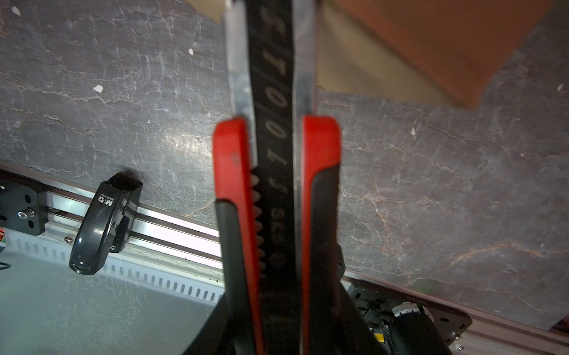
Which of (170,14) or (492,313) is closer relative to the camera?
(170,14)

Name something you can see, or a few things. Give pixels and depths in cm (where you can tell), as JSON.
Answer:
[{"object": "red-and-black utility knife", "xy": [270, 147]}, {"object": "black stapler", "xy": [104, 227], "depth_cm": 20.8}]

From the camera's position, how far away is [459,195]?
0.238m

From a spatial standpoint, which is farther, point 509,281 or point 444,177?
point 509,281

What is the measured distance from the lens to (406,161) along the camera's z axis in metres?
0.223

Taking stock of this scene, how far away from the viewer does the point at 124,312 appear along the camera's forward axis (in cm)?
31.1

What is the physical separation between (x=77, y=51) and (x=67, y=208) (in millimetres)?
176

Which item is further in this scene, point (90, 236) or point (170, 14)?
point (90, 236)

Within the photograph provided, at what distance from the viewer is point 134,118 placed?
20.9 cm

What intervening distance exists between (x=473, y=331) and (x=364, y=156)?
355 millimetres

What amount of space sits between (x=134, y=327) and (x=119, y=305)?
4.9 cm

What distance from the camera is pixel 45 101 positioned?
20.3 centimetres

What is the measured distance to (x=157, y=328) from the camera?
324mm

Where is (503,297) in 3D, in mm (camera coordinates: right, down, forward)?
(331, 174, 298)

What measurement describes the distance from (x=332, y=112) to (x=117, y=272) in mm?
349

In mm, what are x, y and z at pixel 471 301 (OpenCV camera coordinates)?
(287, 184, 302)

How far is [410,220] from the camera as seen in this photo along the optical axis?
25.1 centimetres

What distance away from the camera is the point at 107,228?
20.9cm
